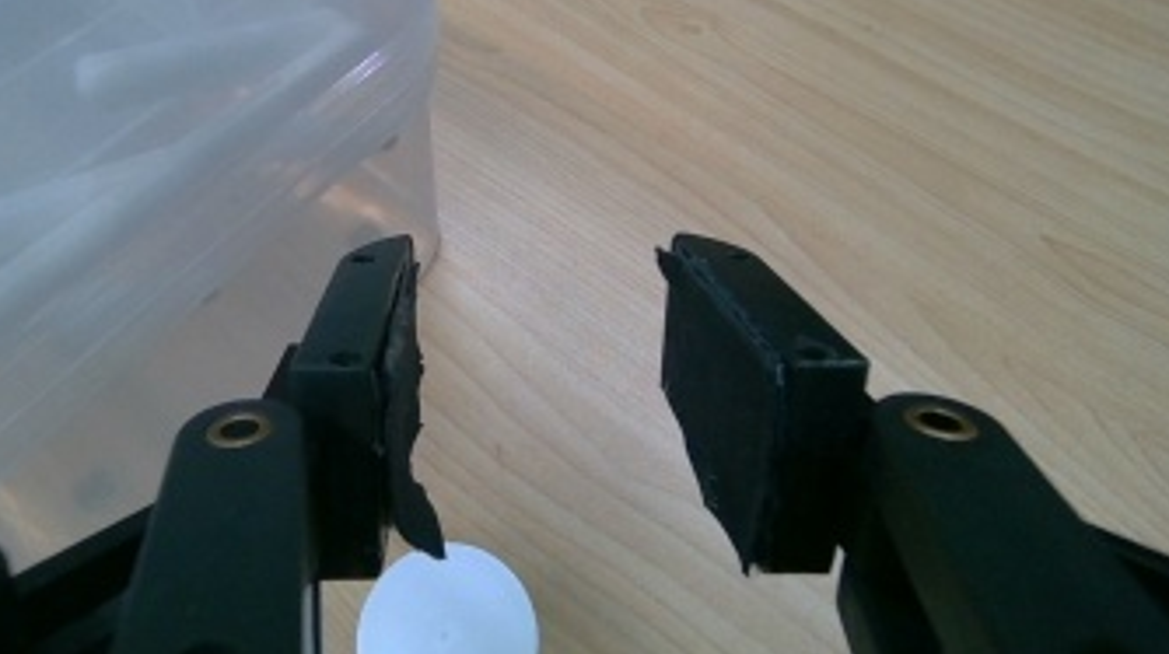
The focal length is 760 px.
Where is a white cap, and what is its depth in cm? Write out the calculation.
Pixel: (446, 613)
Opposite edges: (369, 601), (526, 601)
Size in pixels = 526 - 369 = 157 px
True size ≈ 3.5 cm
Distance from the camera = focal length * true size / size in pixels = 760 * 3.5 / 157 = 16.9 cm
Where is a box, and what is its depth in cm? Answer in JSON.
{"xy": [89, 29], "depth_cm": 13.6}
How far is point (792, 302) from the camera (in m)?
0.081
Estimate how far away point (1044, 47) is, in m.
0.322
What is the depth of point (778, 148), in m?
0.298
